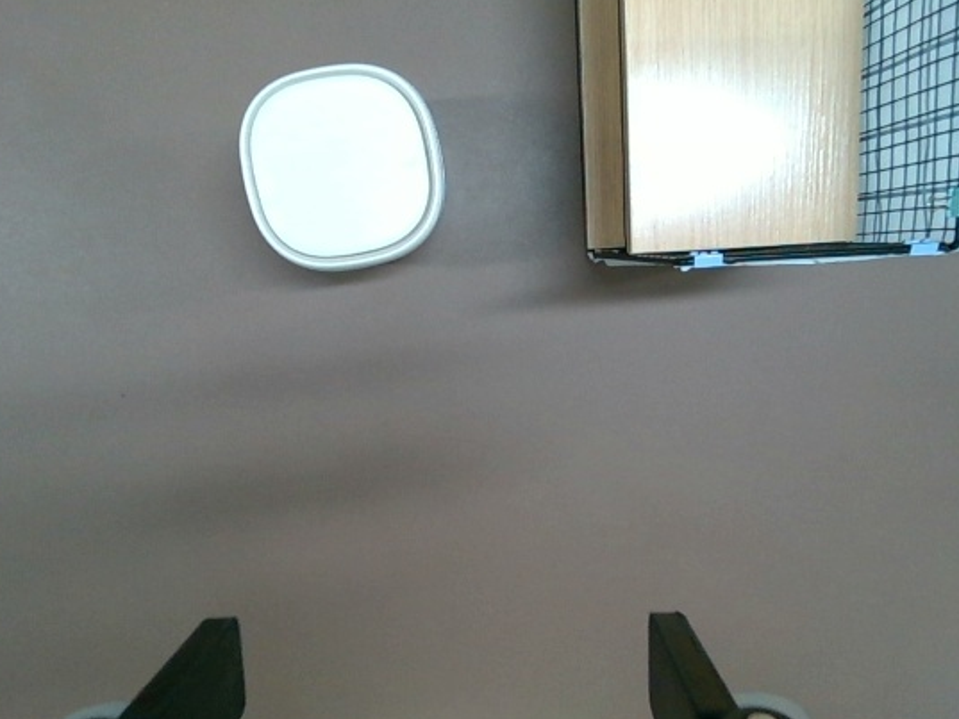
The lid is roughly 5.1 inches across.
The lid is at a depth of 18.0 inches.
